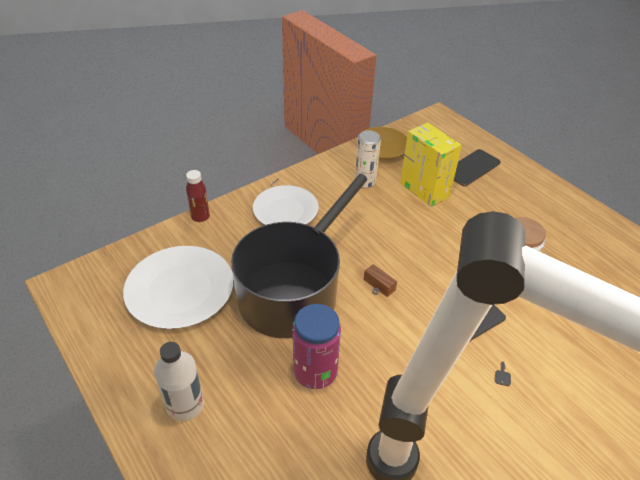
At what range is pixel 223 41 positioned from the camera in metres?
3.89

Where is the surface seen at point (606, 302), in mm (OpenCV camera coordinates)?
(266, 58, 534)

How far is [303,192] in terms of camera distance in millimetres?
1349

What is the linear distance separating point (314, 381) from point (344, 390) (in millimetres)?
61

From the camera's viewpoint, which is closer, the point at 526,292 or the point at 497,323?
the point at 526,292

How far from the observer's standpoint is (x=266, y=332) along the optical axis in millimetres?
1069

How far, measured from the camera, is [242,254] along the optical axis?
1113mm

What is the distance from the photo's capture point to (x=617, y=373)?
1.03 meters

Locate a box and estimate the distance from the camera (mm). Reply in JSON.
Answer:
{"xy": [429, 163], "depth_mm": 1281}

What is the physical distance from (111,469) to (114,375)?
99.7cm

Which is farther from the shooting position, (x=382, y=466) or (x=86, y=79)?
(x=86, y=79)

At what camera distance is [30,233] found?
256.0 cm

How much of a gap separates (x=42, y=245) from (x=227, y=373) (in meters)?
1.83

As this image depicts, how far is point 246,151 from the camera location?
3.02 meters

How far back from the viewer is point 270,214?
130.7 cm

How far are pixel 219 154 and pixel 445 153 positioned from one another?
1.95 metres

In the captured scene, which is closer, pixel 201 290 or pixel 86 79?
pixel 201 290

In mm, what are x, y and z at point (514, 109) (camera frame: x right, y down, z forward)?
(1141, -765, 3372)
